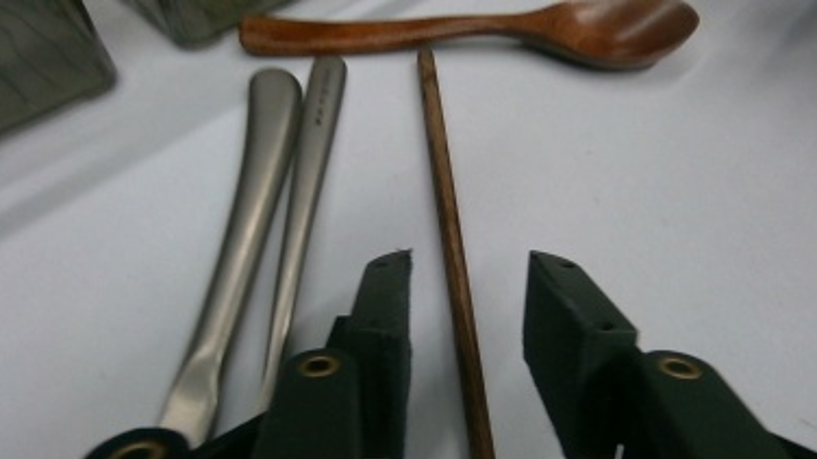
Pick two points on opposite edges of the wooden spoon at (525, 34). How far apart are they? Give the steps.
True size ≈ 17.4 cm
Opposite edges: (240, 34), (687, 34)
Apparent size = 687 − 240 = 447 px
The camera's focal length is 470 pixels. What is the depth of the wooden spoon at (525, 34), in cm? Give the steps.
Distance = focal length × true size ÷ apparent size = 470 × 17.4 ÷ 447 = 18.3 cm
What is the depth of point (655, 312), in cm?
14.5
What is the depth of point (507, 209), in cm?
15.7
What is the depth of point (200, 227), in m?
0.141
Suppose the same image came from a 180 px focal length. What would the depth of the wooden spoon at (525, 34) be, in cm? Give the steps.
Distance = focal length × true size ÷ apparent size = 180 × 17.4 ÷ 447 = 7.0 cm
